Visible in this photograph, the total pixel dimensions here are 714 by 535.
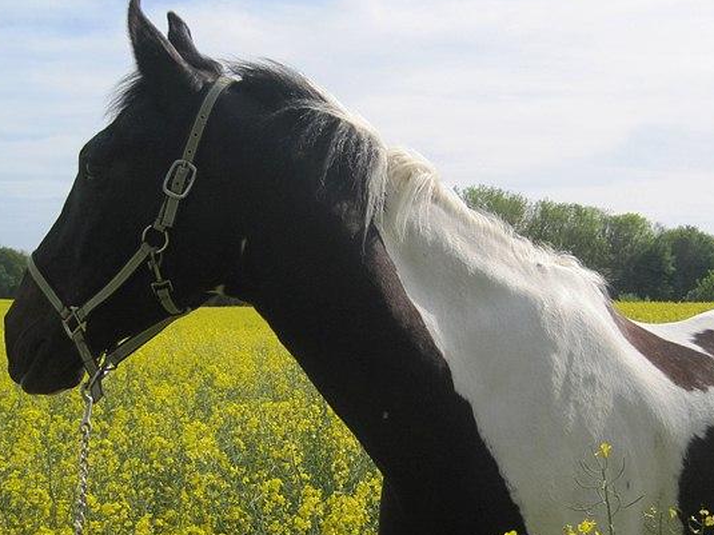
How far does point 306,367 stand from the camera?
2294 millimetres

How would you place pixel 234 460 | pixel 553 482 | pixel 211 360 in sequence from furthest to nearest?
pixel 211 360 → pixel 234 460 → pixel 553 482

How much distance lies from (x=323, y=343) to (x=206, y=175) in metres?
0.56

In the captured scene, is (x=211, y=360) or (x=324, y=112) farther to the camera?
(x=211, y=360)

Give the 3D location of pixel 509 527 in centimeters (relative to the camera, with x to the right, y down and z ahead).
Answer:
(39, 67, 207)

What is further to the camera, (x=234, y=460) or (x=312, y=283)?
(x=234, y=460)

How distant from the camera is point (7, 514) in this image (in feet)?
14.2

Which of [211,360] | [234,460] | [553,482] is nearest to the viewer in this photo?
[553,482]

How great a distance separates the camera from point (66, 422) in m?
6.03

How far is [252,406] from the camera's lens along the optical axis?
6.22m

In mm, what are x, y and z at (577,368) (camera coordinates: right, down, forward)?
(599, 276, 2192)

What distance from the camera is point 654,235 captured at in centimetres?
4574

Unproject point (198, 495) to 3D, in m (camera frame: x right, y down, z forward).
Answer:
(-0.74, 1.06, 3.83)

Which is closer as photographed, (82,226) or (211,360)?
(82,226)

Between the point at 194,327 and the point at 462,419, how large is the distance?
18.7m

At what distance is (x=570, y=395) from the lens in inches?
84.6

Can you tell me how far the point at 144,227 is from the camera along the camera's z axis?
2287mm

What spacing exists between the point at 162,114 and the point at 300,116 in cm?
39

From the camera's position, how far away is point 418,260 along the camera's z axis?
2.23 meters

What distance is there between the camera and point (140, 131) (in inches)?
91.7

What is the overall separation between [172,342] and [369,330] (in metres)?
13.1

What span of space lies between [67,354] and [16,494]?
2.13 meters

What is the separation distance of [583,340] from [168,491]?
3.05 metres
